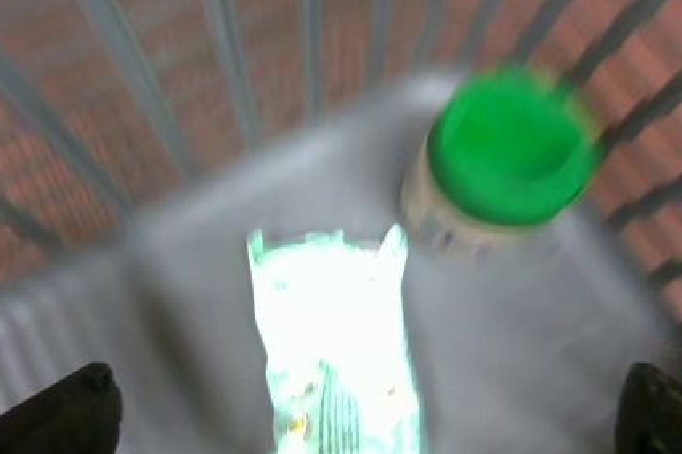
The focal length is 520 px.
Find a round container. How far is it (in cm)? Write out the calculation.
Position in the image: (504, 167)
Endpoints: (432, 129), (565, 206)
Span in the image = √((565 - 432)² + (206 - 129)²) = 154 px
True span ≈ 6.2 cm
Depth = focal length × true span / span in the image = 520 × 6.2 / 154 = 20.9 cm
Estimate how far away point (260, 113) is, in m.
0.244
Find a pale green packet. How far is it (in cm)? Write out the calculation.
Position in the image: (326, 281)
Endpoints: (269, 365), (408, 357)
Span in the image = √((408 - 269)² + (365 - 357)²) = 139 px
True span ≈ 6.9 cm
Depth = focal length × true span / span in the image = 520 × 6.9 / 139 = 25.8 cm
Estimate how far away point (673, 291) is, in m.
0.261
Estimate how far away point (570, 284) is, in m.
0.276
